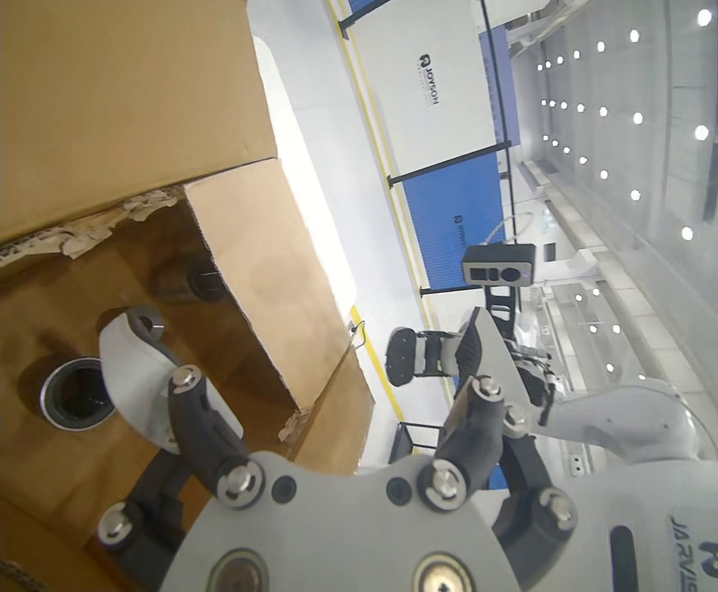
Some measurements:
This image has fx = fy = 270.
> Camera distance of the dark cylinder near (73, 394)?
0.170 meters.
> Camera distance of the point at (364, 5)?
1.996 meters.
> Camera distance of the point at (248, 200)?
0.211 meters.
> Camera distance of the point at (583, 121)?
4.464 meters.
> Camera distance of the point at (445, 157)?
2.444 meters.
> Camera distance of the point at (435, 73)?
2.100 meters.
